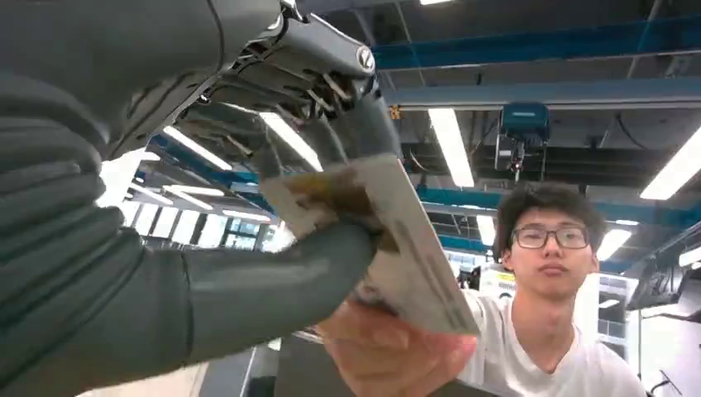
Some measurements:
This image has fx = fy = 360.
Q: What distance is there between point x=566, y=344 and point x=555, y=352, in cm?
A: approx 2.1 centimeters
Q: Compute the depth of point x=555, y=352 in camera coordinates. Report lengths in cm.
A: It's about 54.9 centimeters away.
Q: Along the viewing direction, how far away is point x=566, y=344, in cm?
A: That's 55.1 centimeters.
